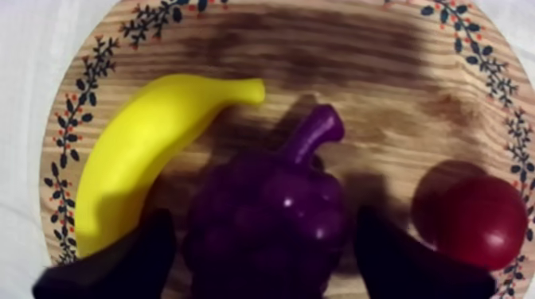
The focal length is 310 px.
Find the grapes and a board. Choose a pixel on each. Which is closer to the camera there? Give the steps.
Grapes: pixel (275, 191), depth ≈ 9.7 cm
Board: pixel (333, 48), depth ≈ 13.5 cm
Comparison: 9.7 < 13.5
Closer: grapes
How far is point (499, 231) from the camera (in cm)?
9.7
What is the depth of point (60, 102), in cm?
14.1
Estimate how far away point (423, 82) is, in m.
0.133
